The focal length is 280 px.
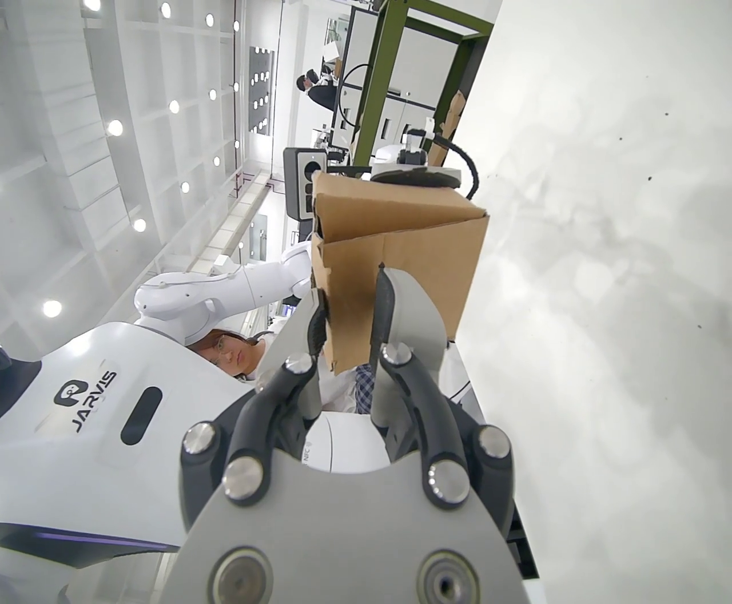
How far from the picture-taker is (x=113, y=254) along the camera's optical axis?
3671mm

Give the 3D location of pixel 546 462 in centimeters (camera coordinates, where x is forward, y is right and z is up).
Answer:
(27.2, 20.0, -18.7)

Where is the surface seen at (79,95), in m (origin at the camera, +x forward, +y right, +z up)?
(2.817, -3.242, 2.215)

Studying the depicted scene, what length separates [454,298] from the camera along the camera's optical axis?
0.16m

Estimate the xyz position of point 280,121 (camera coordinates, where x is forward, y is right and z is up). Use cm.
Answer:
(609.6, -178.9, 375.0)

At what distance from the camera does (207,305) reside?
51.6 cm

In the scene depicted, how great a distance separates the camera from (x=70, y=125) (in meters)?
2.80

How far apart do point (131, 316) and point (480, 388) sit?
5.08 meters

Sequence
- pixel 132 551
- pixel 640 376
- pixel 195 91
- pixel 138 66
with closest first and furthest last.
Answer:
pixel 640 376 → pixel 132 551 → pixel 138 66 → pixel 195 91

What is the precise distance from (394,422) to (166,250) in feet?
18.39

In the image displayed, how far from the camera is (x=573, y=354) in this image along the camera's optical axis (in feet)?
0.85

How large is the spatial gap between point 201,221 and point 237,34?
380.7 centimetres

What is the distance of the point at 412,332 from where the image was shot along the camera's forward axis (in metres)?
0.10

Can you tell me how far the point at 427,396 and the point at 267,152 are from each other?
24.346ft

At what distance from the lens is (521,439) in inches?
12.24

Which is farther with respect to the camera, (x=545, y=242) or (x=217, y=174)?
(x=217, y=174)

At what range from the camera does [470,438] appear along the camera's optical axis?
7.0 cm

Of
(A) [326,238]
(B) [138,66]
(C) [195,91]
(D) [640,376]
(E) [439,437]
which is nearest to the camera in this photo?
(E) [439,437]

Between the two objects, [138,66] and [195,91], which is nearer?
[138,66]

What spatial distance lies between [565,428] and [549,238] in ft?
0.67

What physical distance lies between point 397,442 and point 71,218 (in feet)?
15.80

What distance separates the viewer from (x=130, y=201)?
3889 mm
